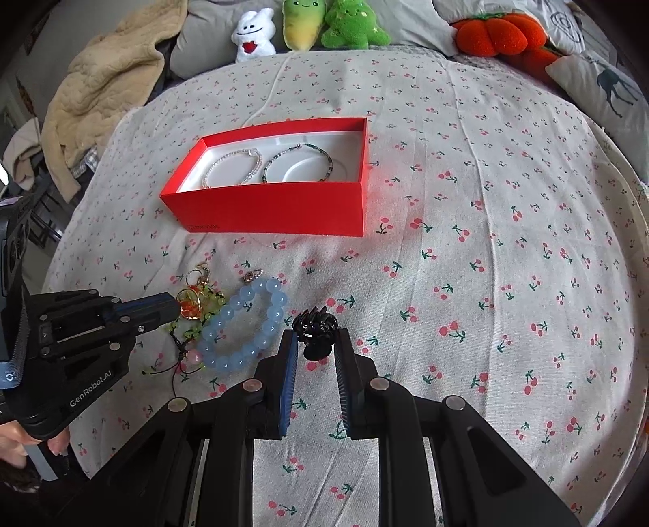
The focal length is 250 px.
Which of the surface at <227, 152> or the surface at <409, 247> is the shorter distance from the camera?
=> the surface at <409, 247>
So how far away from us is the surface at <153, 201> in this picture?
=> about 26.3 cm
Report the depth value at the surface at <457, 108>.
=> about 26.2 cm
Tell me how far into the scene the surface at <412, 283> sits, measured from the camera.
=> about 16.6 cm
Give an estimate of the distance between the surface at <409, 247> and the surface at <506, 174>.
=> about 16.4 cm
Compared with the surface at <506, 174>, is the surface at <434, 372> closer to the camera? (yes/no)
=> yes
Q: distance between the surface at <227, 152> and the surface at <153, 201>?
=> about 12.8 cm
